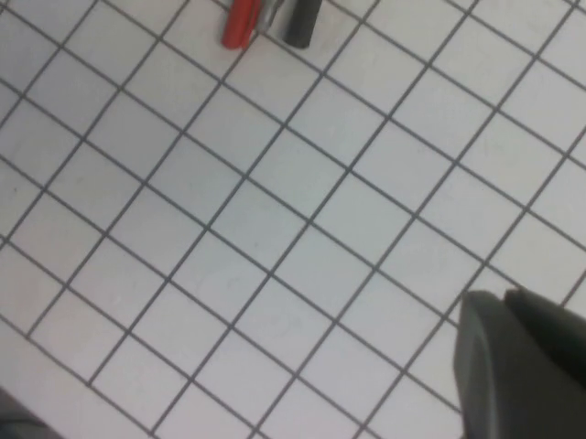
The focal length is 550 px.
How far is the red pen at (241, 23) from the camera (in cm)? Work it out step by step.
True size ≈ 1.8 cm
Edges: (227, 19), (254, 27)
Apparent size = √((254 - 227)² + (27 - 19)²) = 28 px
Distance = focal length · true size / apparent size = 550 · 1.8 / 28 = 35.4 cm
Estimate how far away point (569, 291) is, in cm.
32.5
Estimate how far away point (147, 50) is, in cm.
36.1
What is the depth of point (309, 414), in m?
0.33
